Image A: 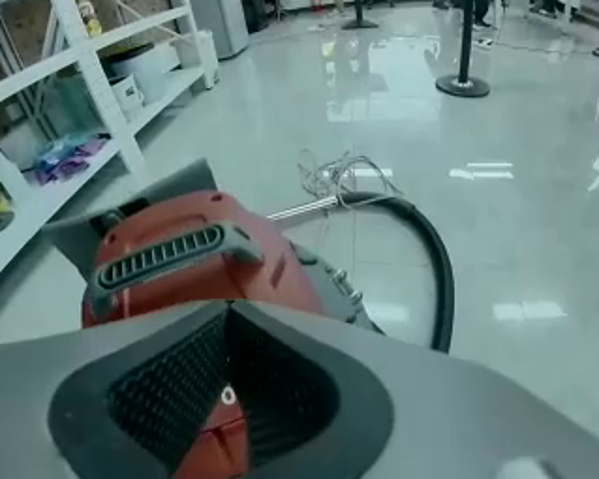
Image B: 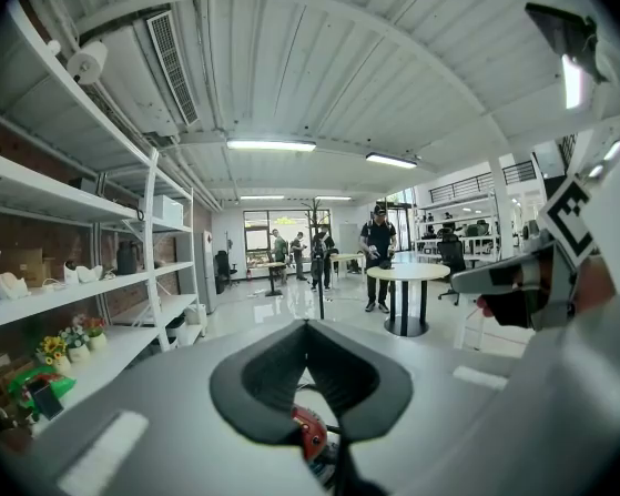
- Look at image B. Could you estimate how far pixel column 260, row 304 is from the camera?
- 3.04m
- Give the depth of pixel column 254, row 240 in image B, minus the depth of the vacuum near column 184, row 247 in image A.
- 4.76m
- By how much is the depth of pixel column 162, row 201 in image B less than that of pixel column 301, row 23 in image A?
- 1.90m
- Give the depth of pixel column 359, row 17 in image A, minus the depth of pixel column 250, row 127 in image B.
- 0.47m
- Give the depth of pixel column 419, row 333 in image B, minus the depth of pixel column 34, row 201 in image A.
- 0.84m
